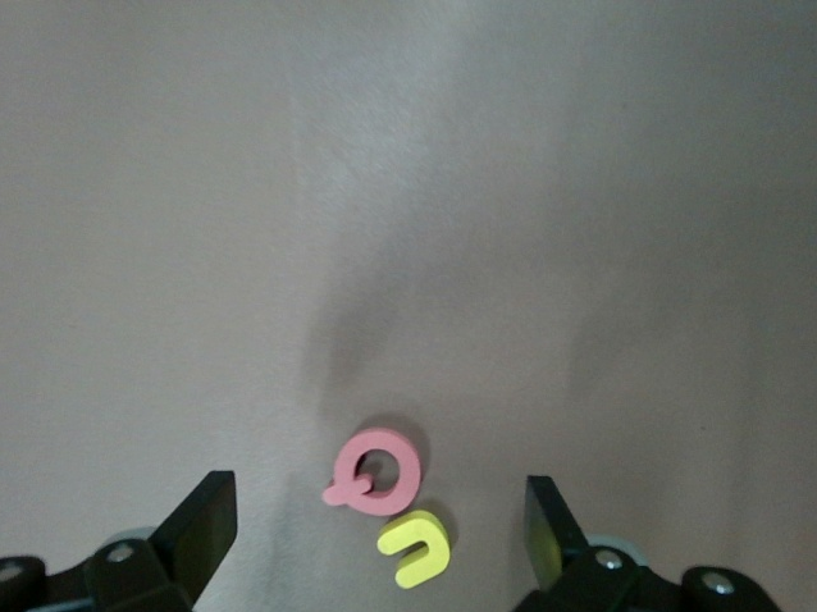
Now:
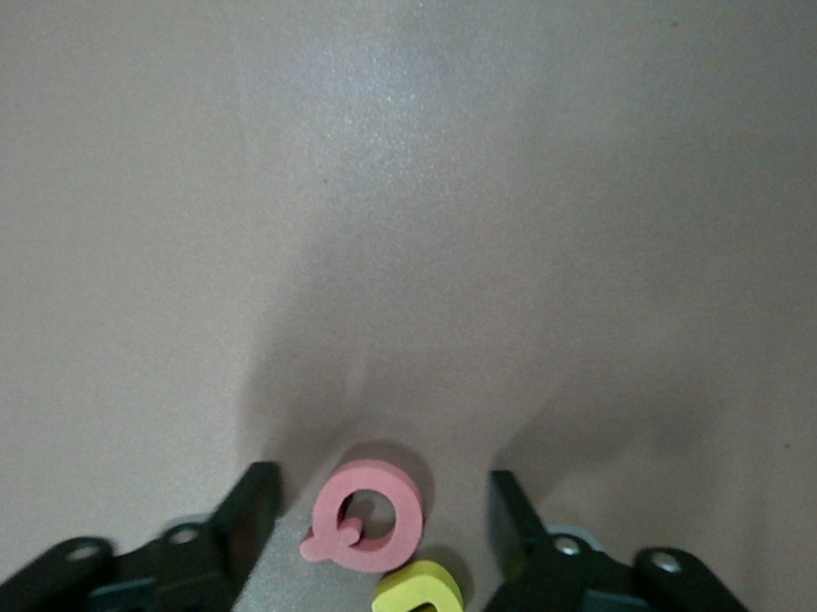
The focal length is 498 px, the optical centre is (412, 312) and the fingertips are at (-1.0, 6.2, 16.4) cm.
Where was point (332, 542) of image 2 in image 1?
[349, 490]
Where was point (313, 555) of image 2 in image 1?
[333, 500]
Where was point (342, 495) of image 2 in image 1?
[359, 453]
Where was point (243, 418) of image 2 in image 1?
[282, 391]
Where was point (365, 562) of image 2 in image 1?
[374, 507]
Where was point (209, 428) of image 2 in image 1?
[253, 400]
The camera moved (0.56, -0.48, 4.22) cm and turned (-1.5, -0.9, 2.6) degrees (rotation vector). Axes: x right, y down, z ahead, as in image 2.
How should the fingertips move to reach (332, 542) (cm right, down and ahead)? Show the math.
Same point in image 1: (349, 490)
Lens distortion: small
Corrected for the turn = (349, 490) rotated by (1.5, 0.9, -2.6) degrees = (365, 478)
Parallax in y = 478 - 542 = -64 px
Pixels from centre = 478 - 312 = 166 px
Depth = (focal length × move down - pixels from centre × move ahead) / parallax = (498 × (-0.48) - 166 × 4.22) / (-64) = (-239.04 - 700.52) / (-64) = -939.56 / (-64) = 14.7 cm
Right of the camera = (x - centre x) × depth / focal length = (332 - 412) × 14.7 / 498 = -2.4 cm
Down from the camera = (y - centre y) × depth / focal length = (542 - 312) × 14.7 / 498 = 6.8 cm
Offset = (right, down, depth) - fingertips = (-2.4, 6.8, 14.7) - (-1.0, 6.2, 16.4) = (-1.4, 0.6, -1.7) cm
Is that point where the fingertips would close? yes
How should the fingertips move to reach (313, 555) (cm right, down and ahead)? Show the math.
Same point in image 1: (333, 500)
Lens distortion: small
Corrected for the turn = (333, 500) rotated by (1.5, 0.9, -2.6) degrees = (350, 488)
Parallax in y = 488 - 555 = -67 px
Pixels from centre = 488 - 312 = 176 px
Depth = (focal length × move down - pixels from centre × move ahead) / parallax = (498 × (-0.48) - 176 × 4.22) / (-67) = (-239.04 - 742.72) / (-67) = -981.76 / (-67) = 14.7 cm
Right of the camera = (x - centre x) × depth / focal length = (313 - 412) × 14.7 / 498 = -2.9 cm
Down from the camera = (y - centre y) × depth / focal length = (555 - 312) × 14.7 / 498 = 7.2 cm
Offset = (right, down, depth) - fingertips = (-2.9, 7.2, 14.7) - (-1.0, 6.2, 16.4) = (-1.9, 1.0, -1.7) cm
Is that point where the fingertips would close? yes
